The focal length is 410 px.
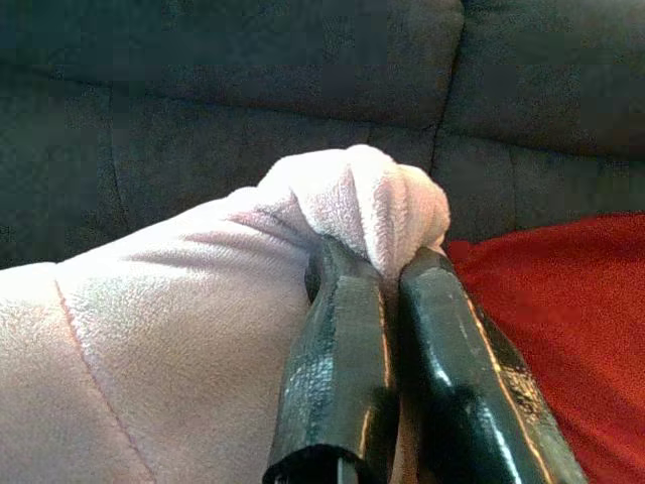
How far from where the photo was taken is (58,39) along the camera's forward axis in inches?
17.79

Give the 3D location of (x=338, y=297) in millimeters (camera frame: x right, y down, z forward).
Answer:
(3, 10, 65)

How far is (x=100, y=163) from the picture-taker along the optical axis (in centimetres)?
48.0

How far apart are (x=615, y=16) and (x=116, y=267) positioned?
24.21 inches

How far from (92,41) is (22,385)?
0.486m

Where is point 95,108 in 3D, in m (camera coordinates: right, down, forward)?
(-0.267, -0.147, 0.481)

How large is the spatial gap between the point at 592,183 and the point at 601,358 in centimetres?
24.2

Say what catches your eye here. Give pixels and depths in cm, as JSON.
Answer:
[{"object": "pillow", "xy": [374, 203], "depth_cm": 8.4}]

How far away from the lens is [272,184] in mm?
109

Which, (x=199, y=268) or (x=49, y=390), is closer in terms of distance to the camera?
(x=49, y=390)

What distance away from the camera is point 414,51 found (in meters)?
0.486

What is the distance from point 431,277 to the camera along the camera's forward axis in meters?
0.071

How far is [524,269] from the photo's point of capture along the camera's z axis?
54.0cm

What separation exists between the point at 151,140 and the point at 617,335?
592mm

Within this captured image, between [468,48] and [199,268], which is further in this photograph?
[468,48]

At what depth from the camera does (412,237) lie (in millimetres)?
84

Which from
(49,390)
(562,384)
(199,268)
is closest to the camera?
(49,390)

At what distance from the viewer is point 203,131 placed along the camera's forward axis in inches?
19.48
